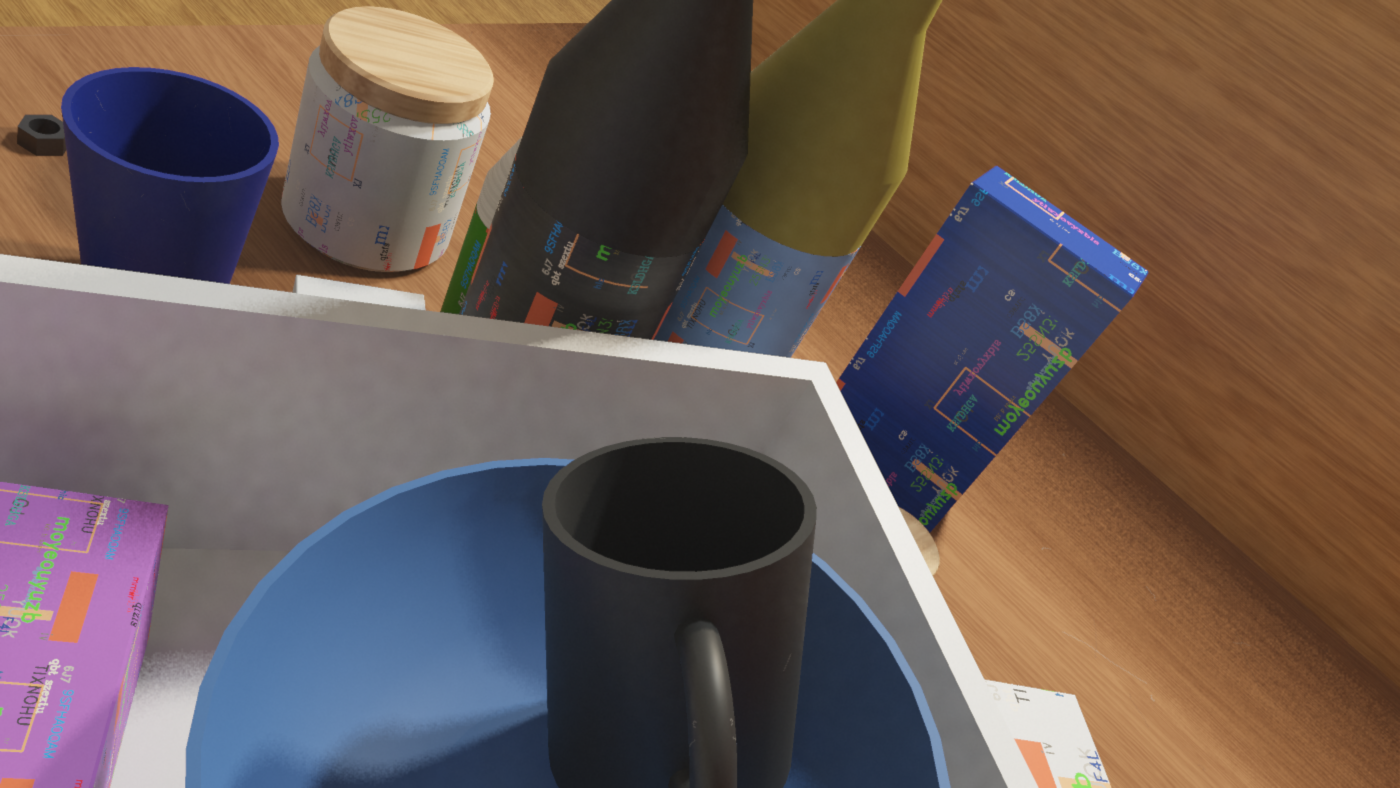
Camera-to-nut at pixel (x=41, y=135) range (m)?
0.494 m
Pixel (x=208, y=199) or the box at pixel (x=979, y=339), farther from camera?
The box at pixel (x=979, y=339)
Of the two, the jar at pixel (x=385, y=139) and pixel (x=1216, y=22), which one is farther back?
Pixel (x=1216, y=22)
Camera distance of the cup at pixel (x=167, y=141) (m)?
0.446 m
